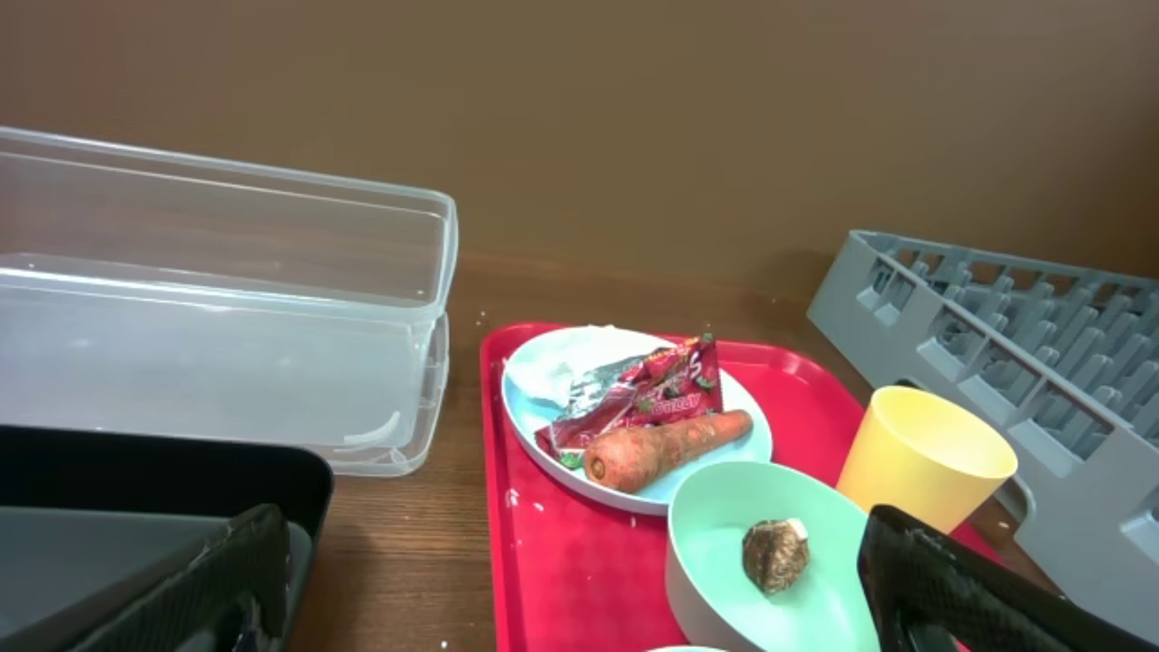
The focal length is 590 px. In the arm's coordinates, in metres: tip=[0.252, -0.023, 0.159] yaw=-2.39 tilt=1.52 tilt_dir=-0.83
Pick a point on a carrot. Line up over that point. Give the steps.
Carrot: pixel (634, 453)
Going straight down, the gripper lands: below the picture
Gap right in the picture ≈ 0.058 m
Gap up in the picture ≈ 0.182 m
Picture right, in the arm's axes = (cos(yaw), sin(yaw)) = (cos(-2.39), sin(-2.39)) = (-0.731, -0.683)
Picture up, in the arm's axes = (-sin(yaw), cos(yaw)) = (0.683, -0.731)
Move = gap right · picture right + gap up · picture up = 0.058 · (-0.731, -0.683) + 0.182 · (0.683, -0.731) = (0.082, -0.173) m
Goal = tip + move = (0.252, -0.023) + (0.082, -0.173) = (0.334, -0.196) m
Distance to move = √(0.082² + (-0.173)²) = 0.191 m
Lined up before the move (within 0.02 m)? 0.191 ≥ 0.02, so no
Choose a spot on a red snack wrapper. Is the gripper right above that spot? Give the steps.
Red snack wrapper: pixel (654, 390)
Going straight down, the gripper lands: below the picture
Gap right in the picture ≈ 0.073 m
Gap up in the picture ≈ 0.238 m
Picture right, in the arm's axes = (cos(yaw), sin(yaw)) = (cos(-2.39), sin(-2.39)) = (-0.731, -0.683)
Picture up, in the arm's axes = (-sin(yaw), cos(yaw)) = (0.683, -0.731)
Move = gap right · picture right + gap up · picture up = 0.073 · (-0.731, -0.683) + 0.238 · (0.683, -0.731) = (0.109, -0.224) m
Goal = tip + move = (0.252, -0.023) + (0.109, -0.224) = (0.361, -0.247) m
Distance to move = √(0.109² + (-0.224)²) = 0.249 m
Lined up (within 0.02 m)? 0.249 ≥ 0.02, so no
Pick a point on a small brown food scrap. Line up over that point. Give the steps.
Small brown food scrap: pixel (774, 549)
Going straight down, the gripper lands: below the picture
Gap right in the picture ≈ 0.128 m
Gap up in the picture ≈ 0.135 m
Picture right, in the arm's axes = (cos(yaw), sin(yaw)) = (cos(-2.39), sin(-2.39)) = (-0.731, -0.683)
Picture up, in the arm's axes = (-sin(yaw), cos(yaw)) = (0.683, -0.731)
Move = gap right · picture right + gap up · picture up = 0.128 · (-0.731, -0.683) + 0.135 · (0.683, -0.731) = (-0.001, -0.186) m
Goal = tip + move = (0.252, -0.023) + (-0.001, -0.186) = (0.251, -0.209) m
Distance to move = √((-0.001)² + (-0.186)²) = 0.186 m
Lined up before the move (within 0.02 m)? 0.186 ≥ 0.02, so no
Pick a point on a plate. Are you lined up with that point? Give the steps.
Plate: pixel (533, 413)
Going straight down, the gripper lands: below the picture
Gap right in the picture ≈ 0.001 m
Gap up in the picture ≈ 0.222 m
Picture right, in the arm's axes = (cos(yaw), sin(yaw)) = (cos(-2.39), sin(-2.39)) = (-0.731, -0.683)
Picture up, in the arm's axes = (-sin(yaw), cos(yaw)) = (0.683, -0.731)
Move = gap right · picture right + gap up · picture up = 0.001 · (-0.731, -0.683) + 0.222 · (0.683, -0.731) = (0.151, -0.163) m
Goal = tip + move = (0.252, -0.023) + (0.151, -0.163) = (0.403, -0.186) m
Distance to move = √(0.151² + (-0.163)²) = 0.222 m
Lined up (within 0.02 m)? 0.222 ≥ 0.02, so no
